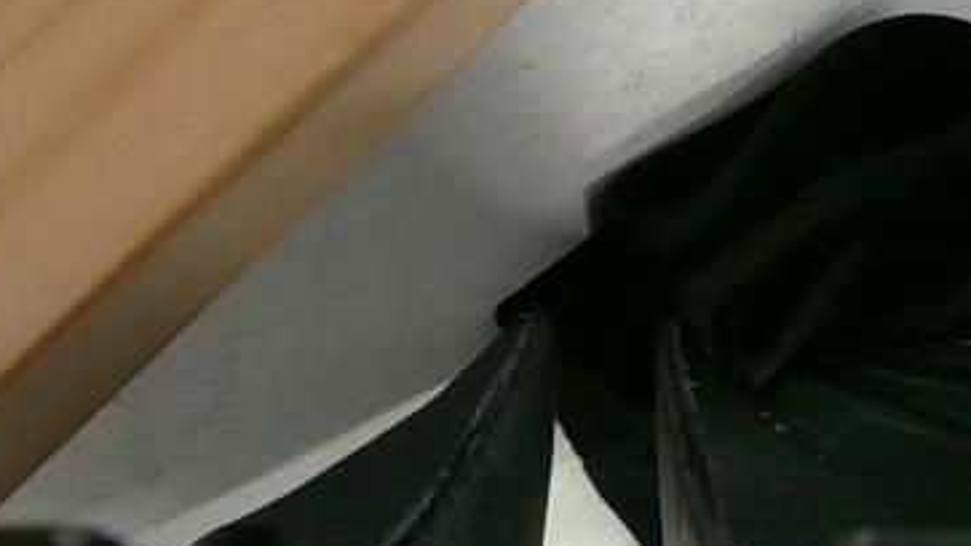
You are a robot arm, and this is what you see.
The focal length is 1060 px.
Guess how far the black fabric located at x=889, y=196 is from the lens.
roughly 0.149 m
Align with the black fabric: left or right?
right
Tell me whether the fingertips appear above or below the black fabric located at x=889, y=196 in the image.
below
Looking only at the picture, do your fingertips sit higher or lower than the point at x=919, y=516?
higher
